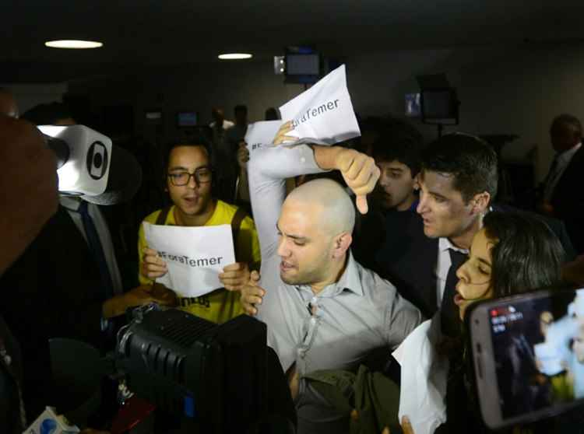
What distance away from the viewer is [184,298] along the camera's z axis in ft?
6.04

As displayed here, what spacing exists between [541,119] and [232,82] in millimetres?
4807

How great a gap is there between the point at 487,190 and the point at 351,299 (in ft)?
2.44

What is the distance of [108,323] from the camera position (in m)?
1.76

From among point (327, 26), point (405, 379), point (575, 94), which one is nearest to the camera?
point (405, 379)

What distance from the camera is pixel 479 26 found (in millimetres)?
5266

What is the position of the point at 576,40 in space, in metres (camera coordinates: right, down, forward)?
(3.29, -2.05, 7.00)

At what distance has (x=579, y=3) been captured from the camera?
13.4ft

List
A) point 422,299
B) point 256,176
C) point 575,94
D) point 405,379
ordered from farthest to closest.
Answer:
1. point 575,94
2. point 422,299
3. point 256,176
4. point 405,379

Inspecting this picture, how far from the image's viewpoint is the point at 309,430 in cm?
137

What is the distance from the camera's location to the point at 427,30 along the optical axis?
543 centimetres

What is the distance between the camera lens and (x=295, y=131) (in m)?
1.43

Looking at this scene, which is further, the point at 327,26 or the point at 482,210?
the point at 327,26

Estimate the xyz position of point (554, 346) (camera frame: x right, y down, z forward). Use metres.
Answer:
(0.35, 0.17, 0.81)

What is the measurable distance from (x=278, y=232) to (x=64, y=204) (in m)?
0.81

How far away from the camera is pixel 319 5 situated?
371 cm

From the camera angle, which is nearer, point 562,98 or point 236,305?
point 236,305

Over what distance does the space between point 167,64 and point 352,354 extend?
8262mm

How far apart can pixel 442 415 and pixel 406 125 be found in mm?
2007

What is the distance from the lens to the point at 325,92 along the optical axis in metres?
1.40

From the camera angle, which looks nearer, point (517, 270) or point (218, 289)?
point (517, 270)

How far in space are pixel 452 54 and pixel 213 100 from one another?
4.03 m

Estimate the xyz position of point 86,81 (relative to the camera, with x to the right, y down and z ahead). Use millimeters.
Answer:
(-3747, -2472, 11008)
